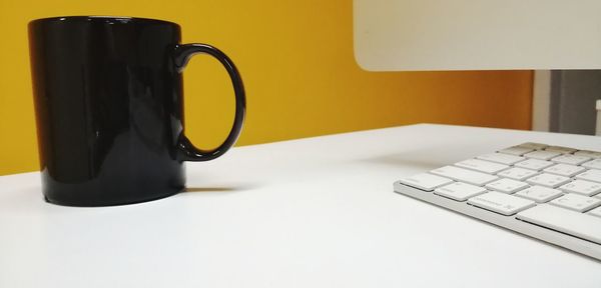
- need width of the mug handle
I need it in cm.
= 4.1
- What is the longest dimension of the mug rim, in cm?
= 7.6
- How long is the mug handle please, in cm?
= 6.3
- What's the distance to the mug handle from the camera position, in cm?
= 41.9
